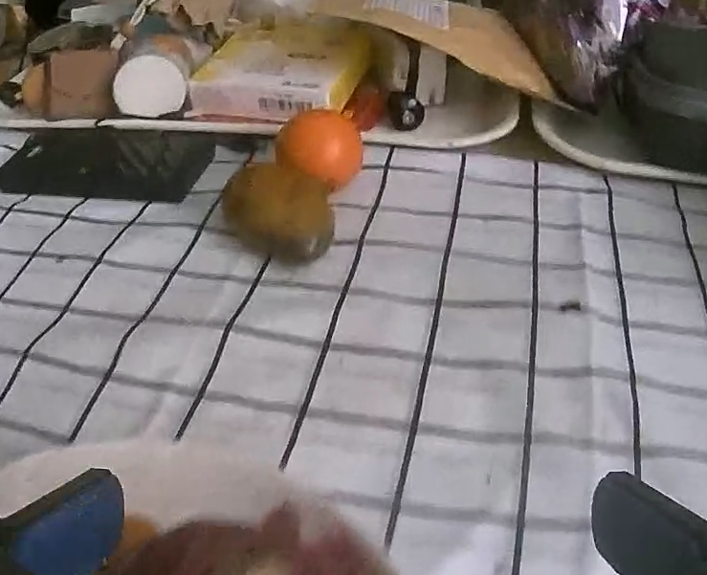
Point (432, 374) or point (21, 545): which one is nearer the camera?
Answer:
Point (21, 545)
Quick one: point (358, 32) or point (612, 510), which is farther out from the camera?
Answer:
Point (358, 32)
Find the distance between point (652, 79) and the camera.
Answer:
About 15.6 in
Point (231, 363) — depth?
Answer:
About 12.4 in
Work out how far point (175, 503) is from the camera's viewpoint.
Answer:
About 9.3 in
